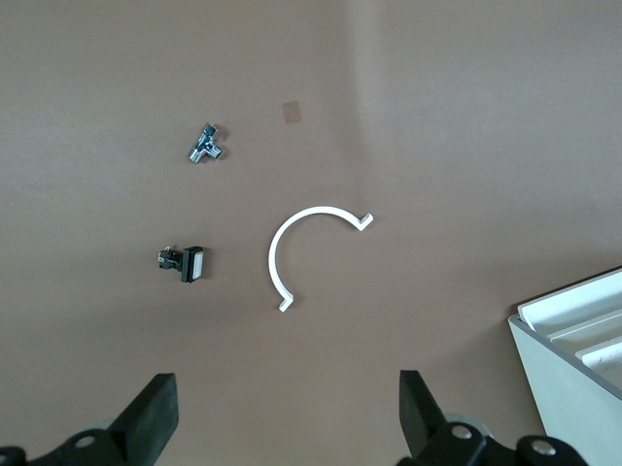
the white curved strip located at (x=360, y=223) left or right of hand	right
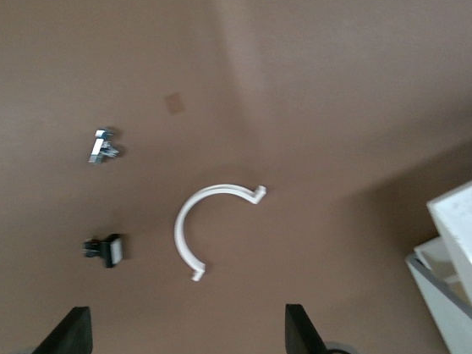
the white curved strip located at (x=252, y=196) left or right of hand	right
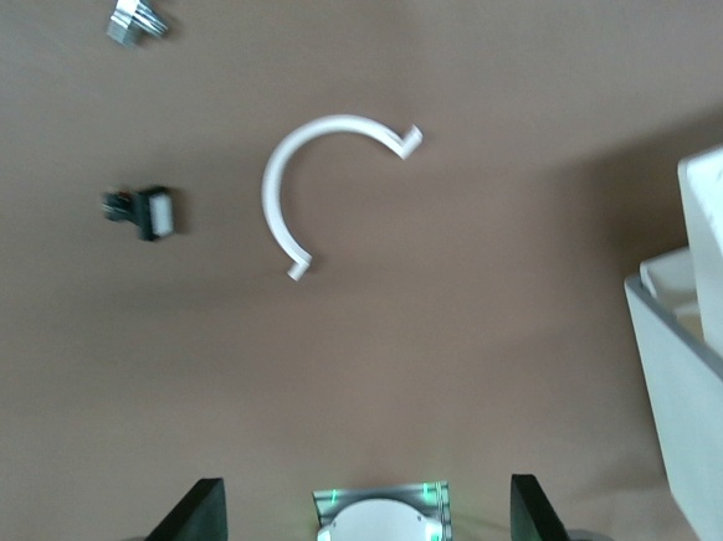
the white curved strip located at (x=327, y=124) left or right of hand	left
